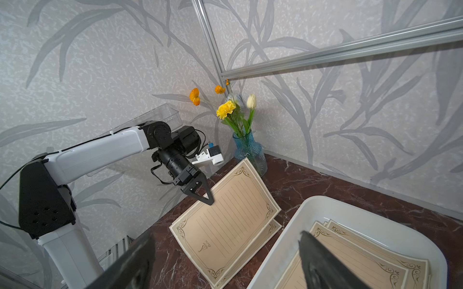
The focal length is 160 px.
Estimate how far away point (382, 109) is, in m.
0.41
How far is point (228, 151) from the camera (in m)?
0.94
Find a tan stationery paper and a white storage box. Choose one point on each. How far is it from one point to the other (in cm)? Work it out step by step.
Tan stationery paper: at (216, 231), depth ≈ 43.7 cm
White storage box: at (320, 208), depth ≈ 46.3 cm
Difference in the image plane ≈ 30.1 cm
Depth difference = 46.3 - 43.7 = 2.6 cm
Distance = sqrt(difference in the image plane^2 + depth difference^2) = sqrt(30.1^2 + 2.6^2) = 30.2 cm
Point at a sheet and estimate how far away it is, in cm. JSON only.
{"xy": [272, 228], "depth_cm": 51.0}
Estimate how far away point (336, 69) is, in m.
0.44
